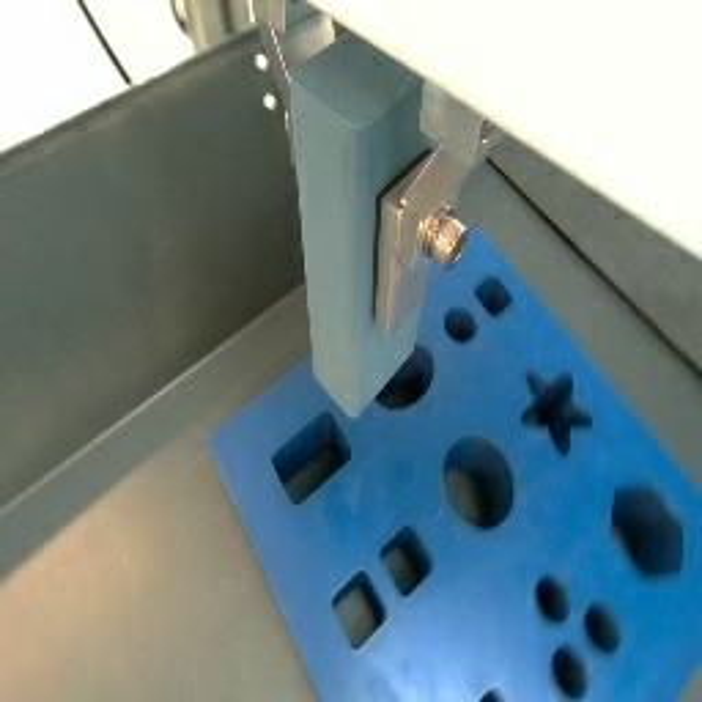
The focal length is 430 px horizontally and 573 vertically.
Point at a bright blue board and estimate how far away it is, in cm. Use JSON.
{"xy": [497, 407], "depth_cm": 27.1}
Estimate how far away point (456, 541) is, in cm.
23.9
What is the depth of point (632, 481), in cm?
25.5
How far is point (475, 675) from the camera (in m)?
0.214
